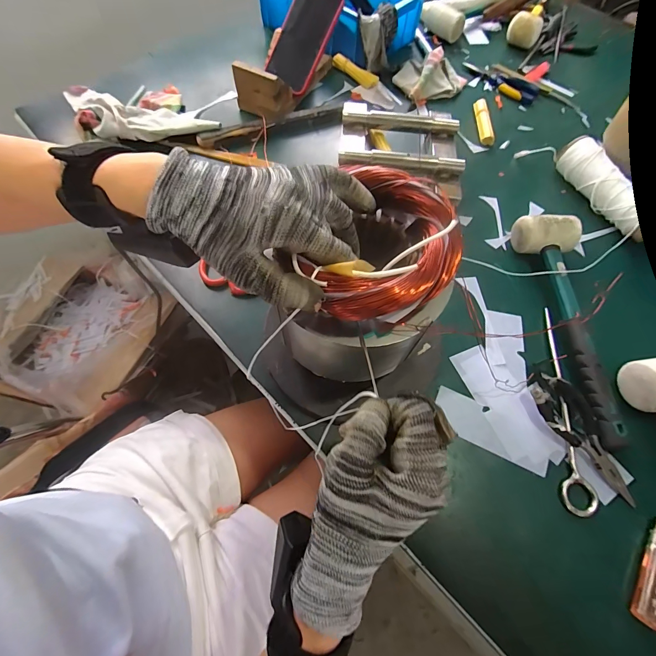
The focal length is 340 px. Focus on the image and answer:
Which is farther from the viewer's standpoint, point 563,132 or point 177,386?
point 177,386

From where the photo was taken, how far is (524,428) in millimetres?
347

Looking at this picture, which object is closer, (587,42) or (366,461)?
(366,461)

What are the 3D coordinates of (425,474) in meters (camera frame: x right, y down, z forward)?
(0.054, 0.081, 0.184)

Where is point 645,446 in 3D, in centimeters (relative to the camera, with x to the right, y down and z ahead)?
(31.9, 11.9, 33.8)

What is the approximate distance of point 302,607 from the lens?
194mm

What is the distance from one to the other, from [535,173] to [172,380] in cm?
104.9

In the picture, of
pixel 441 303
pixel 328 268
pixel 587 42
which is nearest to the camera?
pixel 328 268

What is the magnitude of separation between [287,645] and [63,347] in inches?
37.14

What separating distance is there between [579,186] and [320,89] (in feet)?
1.489

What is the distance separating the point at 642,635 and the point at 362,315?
1.145ft

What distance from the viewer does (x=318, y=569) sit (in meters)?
0.198

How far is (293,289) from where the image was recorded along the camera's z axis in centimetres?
20.8

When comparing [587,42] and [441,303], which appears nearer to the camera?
[441,303]

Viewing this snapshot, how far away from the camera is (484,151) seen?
0.549m

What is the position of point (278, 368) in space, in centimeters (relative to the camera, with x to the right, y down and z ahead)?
(-5.3, 4.3, 35.8)

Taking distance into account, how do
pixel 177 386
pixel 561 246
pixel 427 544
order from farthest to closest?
pixel 177 386 → pixel 561 246 → pixel 427 544

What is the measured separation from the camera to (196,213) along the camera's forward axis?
0.652 feet

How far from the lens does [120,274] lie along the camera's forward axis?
2.941 feet

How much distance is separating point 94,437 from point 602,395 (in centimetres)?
65.1

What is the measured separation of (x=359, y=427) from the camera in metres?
0.187

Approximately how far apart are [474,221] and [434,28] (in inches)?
19.95

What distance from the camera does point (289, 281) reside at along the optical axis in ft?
0.683
